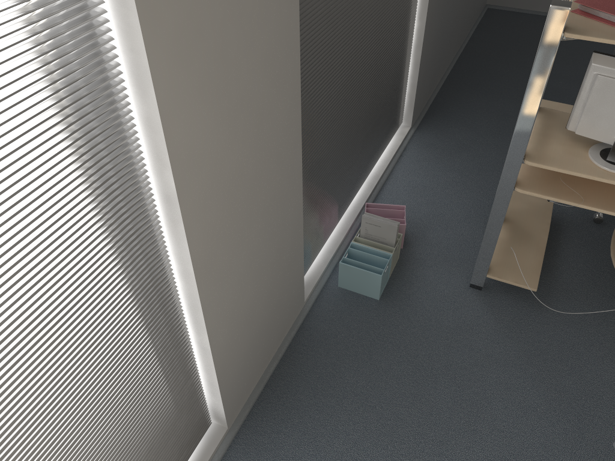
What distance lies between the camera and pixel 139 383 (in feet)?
5.56

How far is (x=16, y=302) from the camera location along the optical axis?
1.14 meters

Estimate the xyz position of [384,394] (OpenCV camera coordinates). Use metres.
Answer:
(0.37, 0.78, 2.53)

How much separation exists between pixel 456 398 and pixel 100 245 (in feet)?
6.07

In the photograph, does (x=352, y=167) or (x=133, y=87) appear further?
(x=352, y=167)

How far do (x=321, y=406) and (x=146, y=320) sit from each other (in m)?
1.16

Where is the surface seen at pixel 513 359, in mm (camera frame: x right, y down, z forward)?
(1031, 649, 2669)

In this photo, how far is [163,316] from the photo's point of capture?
172 cm

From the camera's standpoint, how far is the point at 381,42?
309 cm

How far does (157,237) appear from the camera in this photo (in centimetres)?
156

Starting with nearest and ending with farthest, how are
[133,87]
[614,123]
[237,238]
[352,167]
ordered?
[133,87] < [237,238] < [614,123] < [352,167]

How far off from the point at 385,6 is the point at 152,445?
2.49 meters

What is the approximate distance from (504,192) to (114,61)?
194 cm

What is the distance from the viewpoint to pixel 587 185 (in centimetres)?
253

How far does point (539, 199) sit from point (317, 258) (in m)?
1.49

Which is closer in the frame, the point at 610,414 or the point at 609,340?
the point at 610,414

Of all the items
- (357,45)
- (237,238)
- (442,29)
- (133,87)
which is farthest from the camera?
(442,29)

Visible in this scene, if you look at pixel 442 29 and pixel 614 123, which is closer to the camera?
pixel 614 123

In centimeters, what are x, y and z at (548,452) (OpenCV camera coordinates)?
(105, 96, 232)

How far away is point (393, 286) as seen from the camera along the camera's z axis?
304 cm

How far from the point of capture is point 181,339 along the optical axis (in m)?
1.87

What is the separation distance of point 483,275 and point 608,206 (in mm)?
744

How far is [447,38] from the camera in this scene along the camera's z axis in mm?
4637
